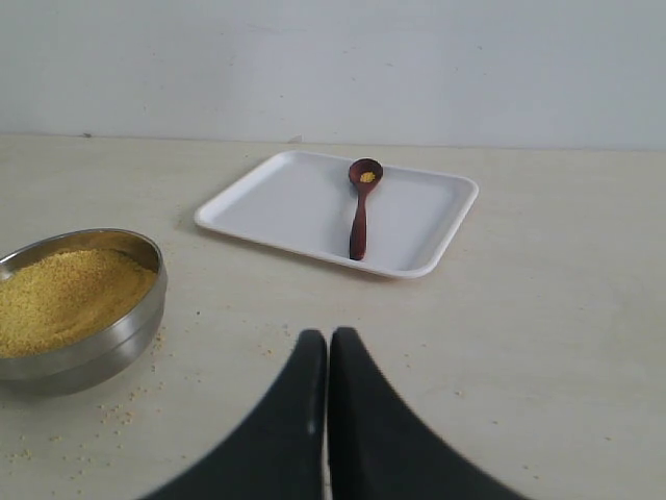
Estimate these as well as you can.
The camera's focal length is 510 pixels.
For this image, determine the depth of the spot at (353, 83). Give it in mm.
645

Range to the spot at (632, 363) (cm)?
35.1

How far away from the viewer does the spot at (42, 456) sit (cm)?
31.9

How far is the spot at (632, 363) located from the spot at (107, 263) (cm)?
39.3

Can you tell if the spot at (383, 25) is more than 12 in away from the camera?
Yes

